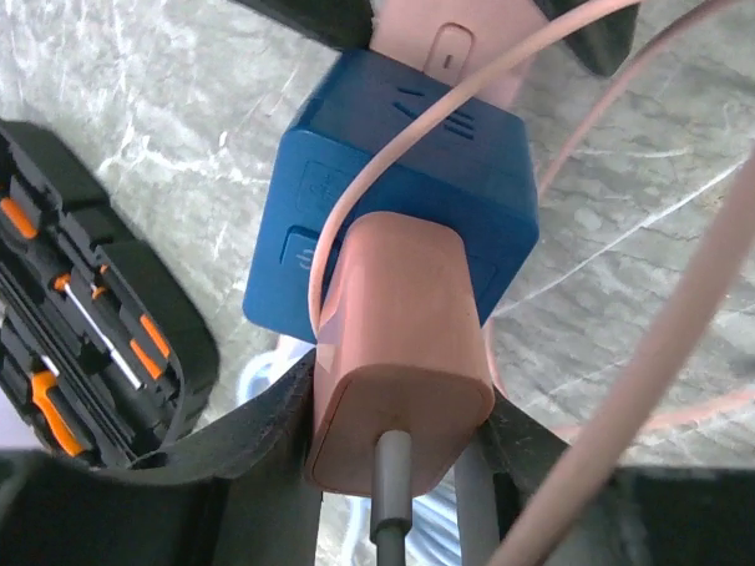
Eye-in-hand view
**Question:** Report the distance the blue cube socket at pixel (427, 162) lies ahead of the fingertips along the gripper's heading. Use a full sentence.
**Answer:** For the fingertips to be even with the blue cube socket at pixel (427, 162), the arm must advance 2.1cm.

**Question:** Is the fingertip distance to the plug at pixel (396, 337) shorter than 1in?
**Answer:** No.

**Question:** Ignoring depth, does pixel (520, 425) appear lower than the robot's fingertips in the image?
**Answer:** Yes.

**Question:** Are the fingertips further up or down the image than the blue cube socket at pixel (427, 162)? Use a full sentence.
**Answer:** The fingertips are further down in the image.

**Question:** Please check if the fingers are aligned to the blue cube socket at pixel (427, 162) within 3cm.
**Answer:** No.

